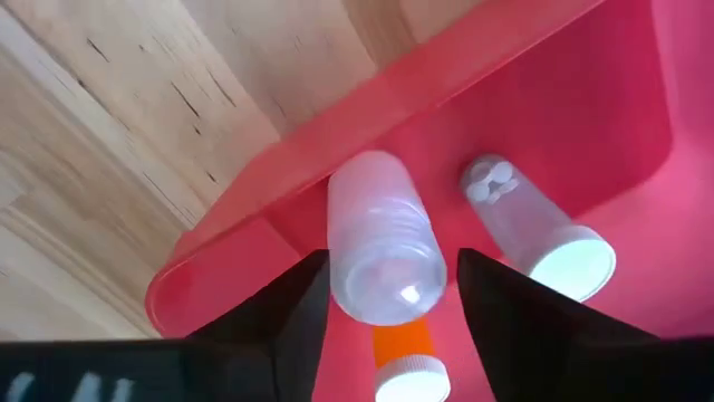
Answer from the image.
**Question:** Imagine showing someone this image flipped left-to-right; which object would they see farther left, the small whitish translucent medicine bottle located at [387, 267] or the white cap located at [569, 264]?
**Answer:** The white cap

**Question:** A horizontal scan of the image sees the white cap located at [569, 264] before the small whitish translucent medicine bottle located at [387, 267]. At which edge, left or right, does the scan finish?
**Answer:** Left

